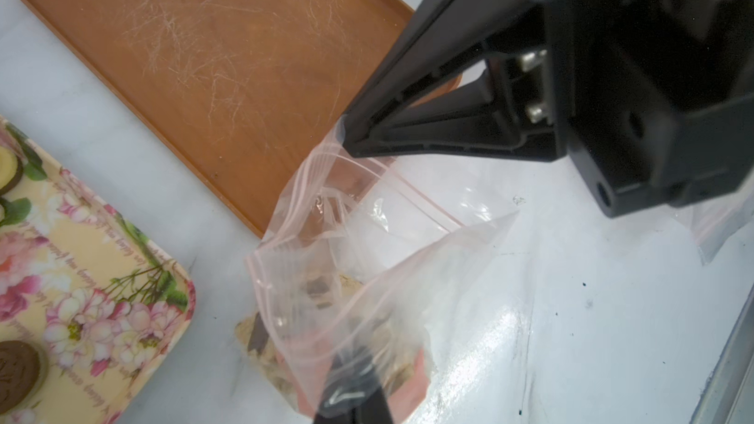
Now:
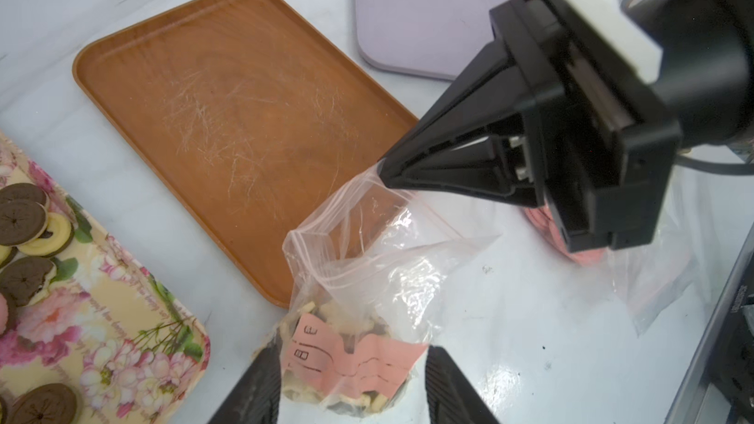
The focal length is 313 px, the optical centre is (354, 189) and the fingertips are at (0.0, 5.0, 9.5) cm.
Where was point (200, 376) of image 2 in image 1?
[184, 327]
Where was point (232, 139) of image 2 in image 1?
[209, 56]
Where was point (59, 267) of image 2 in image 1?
[7, 209]
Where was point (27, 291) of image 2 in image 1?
out of view
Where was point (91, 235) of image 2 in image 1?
[44, 170]
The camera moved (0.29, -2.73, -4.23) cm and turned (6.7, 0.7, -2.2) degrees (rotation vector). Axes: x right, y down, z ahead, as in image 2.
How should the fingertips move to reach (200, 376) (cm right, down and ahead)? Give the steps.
In image 1: (184, 327)
Lens distortion: small
With the camera's turn undone = (184, 327) rotated by (-6.7, -0.7, 2.2) degrees = (162, 367)
Disparity in x = 162 − 200 = -38 px
Pixels from centre = 162 − 354 = -192 px
Depth = (focal length × move right − pixels from centre × move ahead) / disparity = (313 × 0.29 − (-192) × (-4.23)) / (-38) = (90.77 − 812.16) / (-38) = -721.39 / (-38) = 19.0 cm
Right of the camera ≈ -9.4 cm
Down from the camera ≈ 10.7 cm
Offset = (right, down, depth) − fingertips = (-9.4, 10.7, 19.0) − (0.0, 5.0, 9.5) = (-9.4, 5.7, 9.5) cm
Between the fingers? no
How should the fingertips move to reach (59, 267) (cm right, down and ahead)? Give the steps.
In image 1: (7, 209)
Lens distortion: small
With the camera's turn undone = (7, 209) rotated by (-6.7, -0.7, 2.2) degrees = (-7, 233)
Disparity in x = -7 − 59 = -66 px
Pixels from centre = -7 − 354 = -361 px
Depth = (focal length × move right − pixels from centre × move ahead) / disparity = (313 × 0.29 − (-361) × (-4.23)) / (-66) = (90.77 − 1527.03) / (-66) = -1436.26 / (-66) = 21.8 cm
Right of the camera ≈ -20.7 cm
Down from the camera ≈ 5.1 cm
Offset = (right, down, depth) − fingertips = (-20.7, 5.1, 21.8) − (0.0, 5.0, 9.5) = (-20.7, 0.1, 12.3) cm
Between the fingers? no
